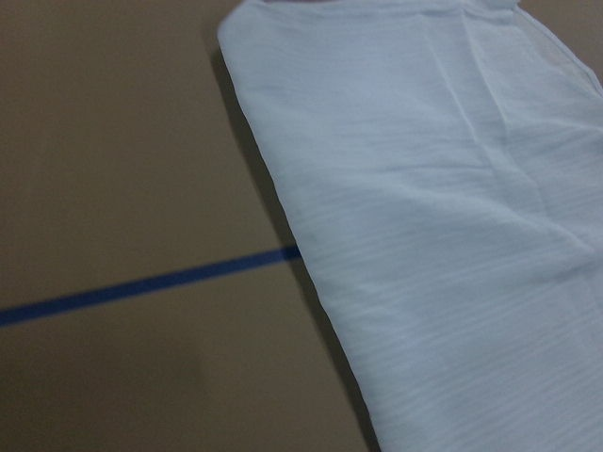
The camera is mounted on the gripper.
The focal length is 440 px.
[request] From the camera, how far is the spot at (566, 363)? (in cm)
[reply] Roughly 30.8 cm from the viewpoint.
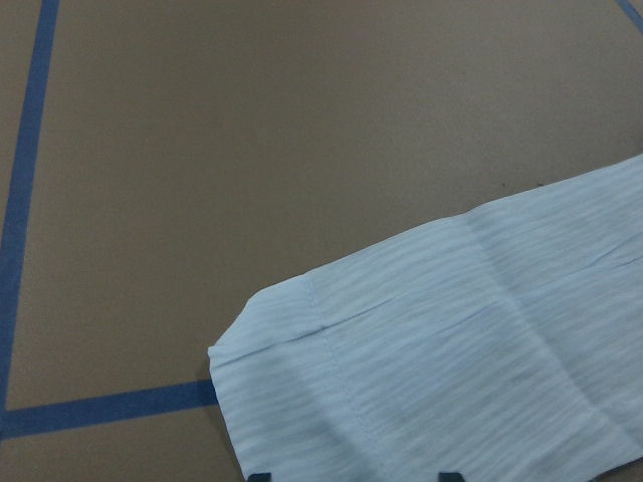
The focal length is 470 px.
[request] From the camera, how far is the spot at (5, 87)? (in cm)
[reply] Roughly 24.4 cm from the viewpoint.
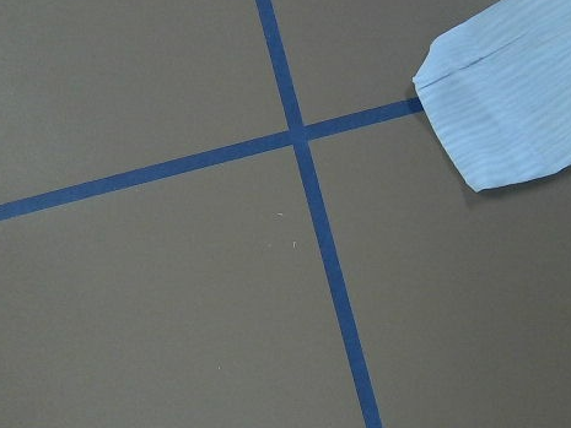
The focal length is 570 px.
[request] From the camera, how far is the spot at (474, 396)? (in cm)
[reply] Roughly 34.5 cm from the viewpoint.
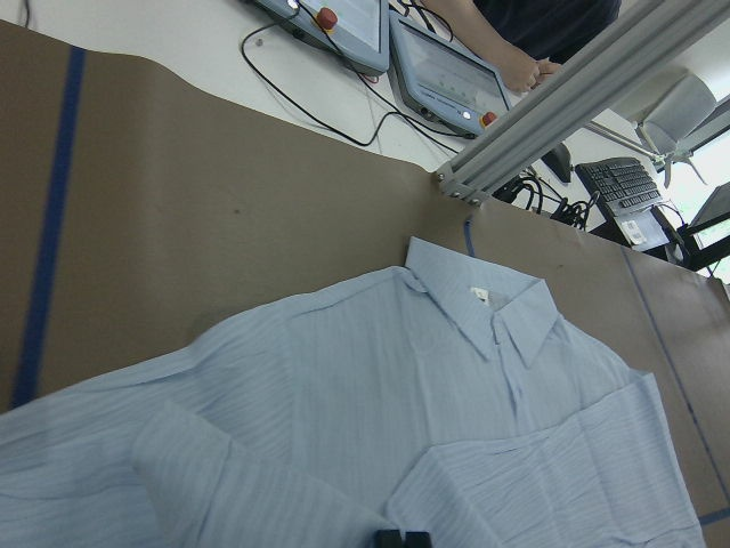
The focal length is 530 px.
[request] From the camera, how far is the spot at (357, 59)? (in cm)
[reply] Roughly 78.7 cm from the viewpoint.
